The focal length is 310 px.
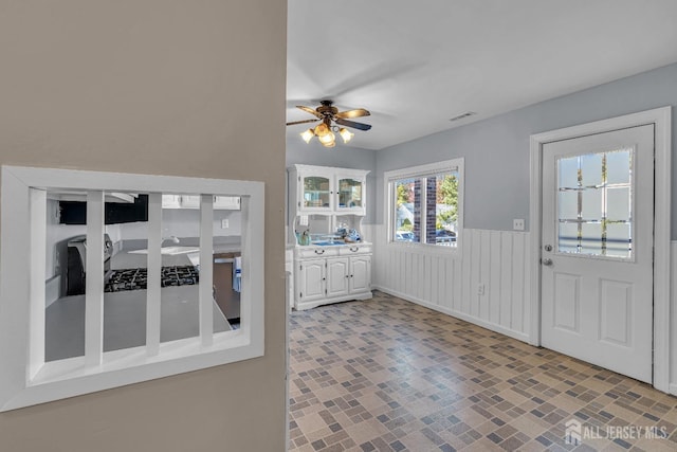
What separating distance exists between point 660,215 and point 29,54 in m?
3.49

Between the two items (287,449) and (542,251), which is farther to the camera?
(542,251)

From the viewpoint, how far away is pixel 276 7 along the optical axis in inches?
36.4

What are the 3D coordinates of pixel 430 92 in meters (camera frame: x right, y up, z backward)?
(0.84, 1.23, -2.83)

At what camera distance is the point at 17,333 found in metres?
0.67

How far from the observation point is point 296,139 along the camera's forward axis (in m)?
4.47

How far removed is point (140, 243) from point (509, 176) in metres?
4.20

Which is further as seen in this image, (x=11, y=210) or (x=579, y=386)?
(x=579, y=386)

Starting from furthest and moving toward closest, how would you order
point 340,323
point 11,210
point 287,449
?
point 340,323 → point 287,449 → point 11,210

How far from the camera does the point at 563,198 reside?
114 inches

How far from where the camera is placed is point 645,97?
237 centimetres

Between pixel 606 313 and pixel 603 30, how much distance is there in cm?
216

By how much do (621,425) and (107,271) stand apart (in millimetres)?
3465

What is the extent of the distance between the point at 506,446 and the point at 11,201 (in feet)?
7.62

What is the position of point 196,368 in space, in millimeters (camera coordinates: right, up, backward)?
(-390, -391, -840)

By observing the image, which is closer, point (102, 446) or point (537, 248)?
point (102, 446)

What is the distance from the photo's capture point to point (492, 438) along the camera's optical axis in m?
1.76

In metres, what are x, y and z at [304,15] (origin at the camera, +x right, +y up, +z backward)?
(-0.20, 1.22, -1.77)

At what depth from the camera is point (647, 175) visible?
7.75ft

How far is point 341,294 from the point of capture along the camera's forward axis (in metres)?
4.47

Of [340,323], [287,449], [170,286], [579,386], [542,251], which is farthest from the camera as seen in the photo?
[340,323]

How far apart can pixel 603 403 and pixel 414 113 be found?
2950 mm

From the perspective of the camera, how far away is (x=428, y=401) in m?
2.11
